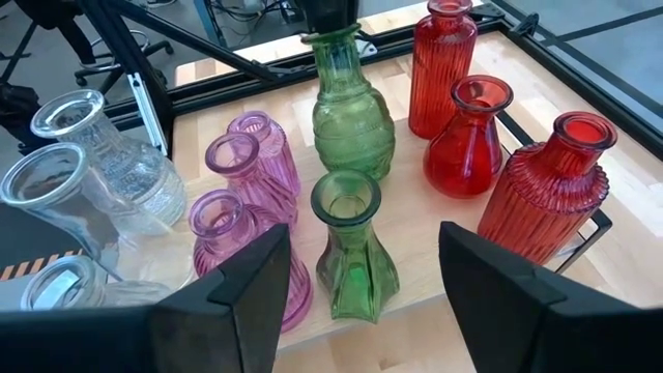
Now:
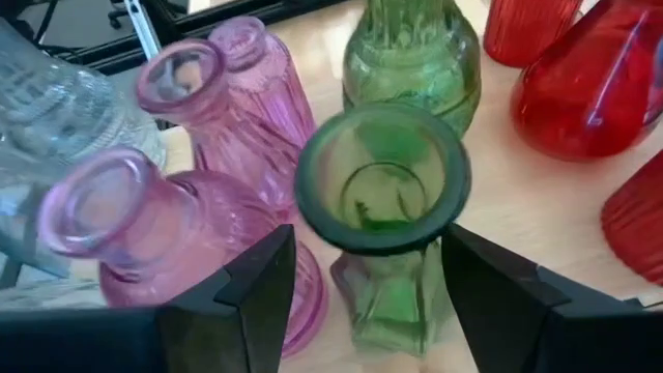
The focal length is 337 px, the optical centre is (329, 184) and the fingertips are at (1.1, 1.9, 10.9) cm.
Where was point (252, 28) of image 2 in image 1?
[260, 118]
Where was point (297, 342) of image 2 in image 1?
[294, 318]
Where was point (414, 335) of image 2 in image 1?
[370, 310]
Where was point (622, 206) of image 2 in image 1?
[486, 226]
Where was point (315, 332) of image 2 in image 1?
[305, 312]
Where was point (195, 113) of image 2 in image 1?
[240, 173]
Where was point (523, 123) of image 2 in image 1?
[431, 176]
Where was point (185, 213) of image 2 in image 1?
[251, 224]
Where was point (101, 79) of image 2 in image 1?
[152, 148]
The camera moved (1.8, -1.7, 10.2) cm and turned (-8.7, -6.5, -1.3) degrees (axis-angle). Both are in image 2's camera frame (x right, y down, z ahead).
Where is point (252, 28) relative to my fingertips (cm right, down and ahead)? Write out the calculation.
In image 1: (260, 118)
Lens distortion: small
Corrected for the turn = (260, 118) rotated by (8.7, 6.5, 1.3) degrees = (299, 63)
Parallax in x = 299 - 252 = 47 px
Pixels from centre = 299 - 329 = -30 px
Depth = (focal length · move right - pixels from centre · move ahead) / parallax = (337 · 1.8 - (-30) · 10.2) / 47 = (606.6 - (-306)) / 47 = 912.6 / 47 = 19.4 cm
Right of the camera = (x - centre x) · depth / focal length = (252 - 329) · 19.4 / 337 = -4.4 cm
Down from the camera = (y - centre y) · depth / focal length = (28 - 184) · 19.4 / 337 = -9.0 cm
Offset = (right, down, depth) - fingertips = (-4.4, -9.0, 19.4) - (1.1, 1.9, 10.9) = (-5.5, -10.9, 8.5) cm
If I closed now, would that point be between the fingertips? no
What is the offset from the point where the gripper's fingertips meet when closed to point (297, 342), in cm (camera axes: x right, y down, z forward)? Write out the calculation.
In image 1: (294, 318)
Lens distortion: small
Corrected for the turn = (294, 318) rotated by (8.7, 6.5, 1.3) degrees = (331, 261)
Parallax in y = 261 - 342 = -81 px
Pixels from centre = 261 - 184 = 77 px
Depth = (focal length · move down - pixels from centre · move ahead) / parallax = (337 · (-1.7) - 77 · 10.2) / (-81) = (-572.9 - 785.4) / (-81) = -1358.3 / (-81) = 16.8 cm
Right of the camera = (x - centre x) · depth / focal length = (297 - 329) · 16.8 / 337 = -1.6 cm
Down from the camera = (y - centre y) · depth / focal length = (342 - 184) · 16.8 / 337 = 7.9 cm
Offset = (right, down, depth) - fingertips = (-1.6, 7.9, 16.8) - (1.1, 1.9, 10.9) = (-2.7, 6.0, 5.9) cm
If I closed now, would that point be between the fingertips? no
